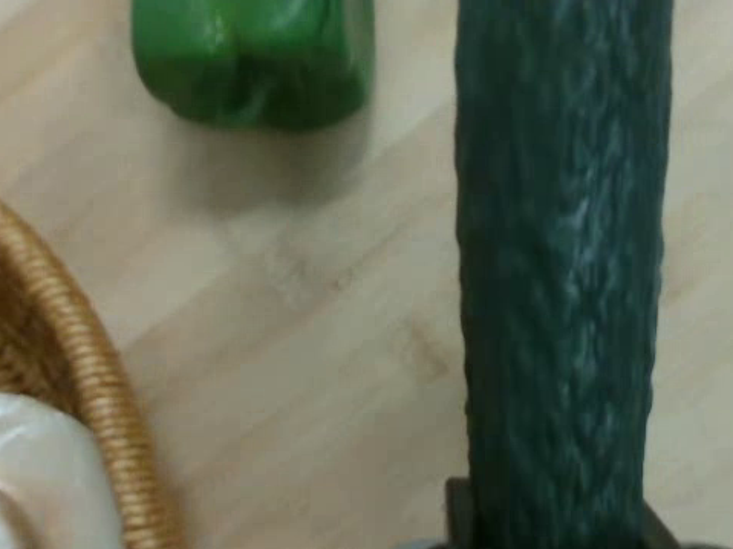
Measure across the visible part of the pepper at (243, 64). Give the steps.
Real span ≈ 7.5 cm
Endpoints: (135, 64), (374, 64)
Apparent span = 374 - 135 = 239 px
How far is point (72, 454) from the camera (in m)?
0.272
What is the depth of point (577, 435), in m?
0.138
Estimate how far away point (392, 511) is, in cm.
29.7
